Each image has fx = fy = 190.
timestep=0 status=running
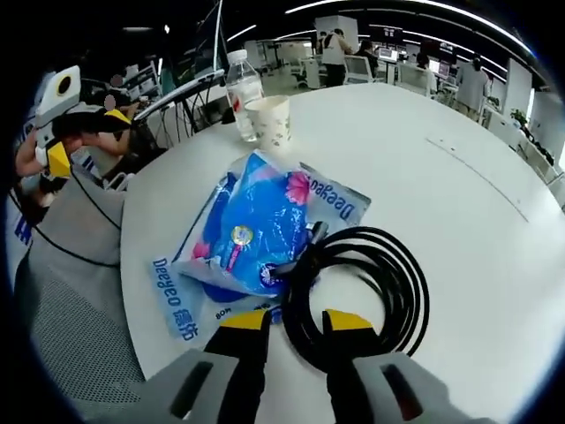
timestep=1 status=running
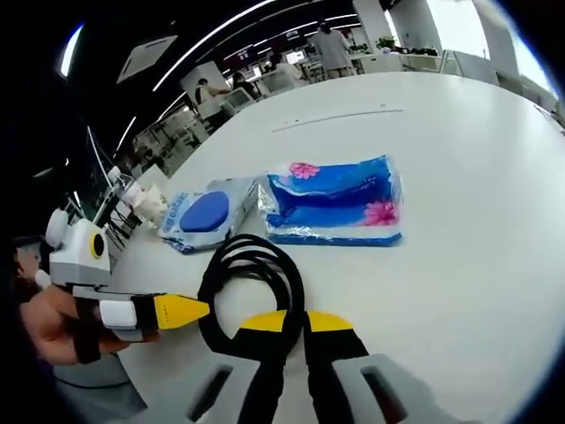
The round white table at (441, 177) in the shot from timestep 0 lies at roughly 21 cm from the camera.
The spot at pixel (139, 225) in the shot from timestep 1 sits 44 cm from the camera.
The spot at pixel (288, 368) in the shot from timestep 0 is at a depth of 11 cm.
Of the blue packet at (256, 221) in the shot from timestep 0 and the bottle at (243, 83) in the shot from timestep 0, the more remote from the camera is the bottle.
